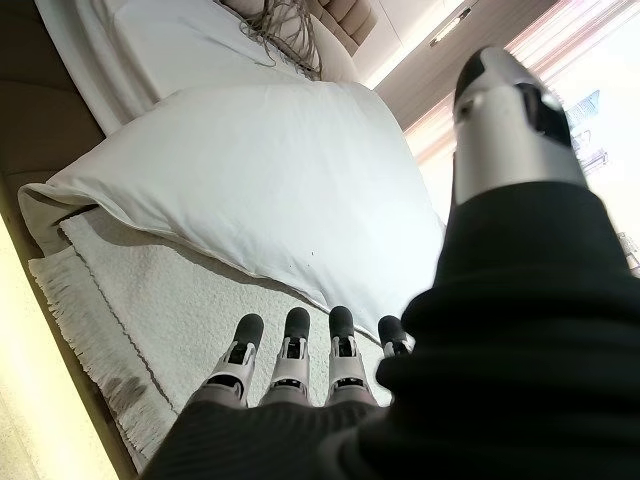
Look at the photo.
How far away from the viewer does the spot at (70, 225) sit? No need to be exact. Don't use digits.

Three hundred ninety-six millimetres.

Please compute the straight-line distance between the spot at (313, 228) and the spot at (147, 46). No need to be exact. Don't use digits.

Four hundred seventy-three millimetres.

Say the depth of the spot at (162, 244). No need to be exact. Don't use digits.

Four hundred twelve millimetres.

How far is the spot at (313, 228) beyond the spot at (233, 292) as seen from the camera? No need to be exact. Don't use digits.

Seventy millimetres.

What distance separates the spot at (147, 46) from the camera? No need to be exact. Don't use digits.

Five hundred seventy-seven millimetres.

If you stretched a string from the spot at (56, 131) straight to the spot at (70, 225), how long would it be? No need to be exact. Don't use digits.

Two hundred fifty-six millimetres.

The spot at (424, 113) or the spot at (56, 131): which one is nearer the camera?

The spot at (56, 131).

